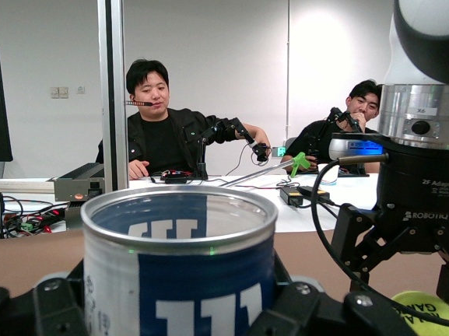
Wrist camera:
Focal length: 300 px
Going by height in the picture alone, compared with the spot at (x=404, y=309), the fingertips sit higher.
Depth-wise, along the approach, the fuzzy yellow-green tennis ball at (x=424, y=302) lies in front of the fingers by 10.9 cm.
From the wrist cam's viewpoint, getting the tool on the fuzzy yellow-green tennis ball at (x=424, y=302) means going down.
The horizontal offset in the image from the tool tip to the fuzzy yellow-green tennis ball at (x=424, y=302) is 21.6 cm right.
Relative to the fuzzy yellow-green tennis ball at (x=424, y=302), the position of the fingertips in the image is higher.
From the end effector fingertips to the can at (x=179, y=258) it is 8.0 cm.
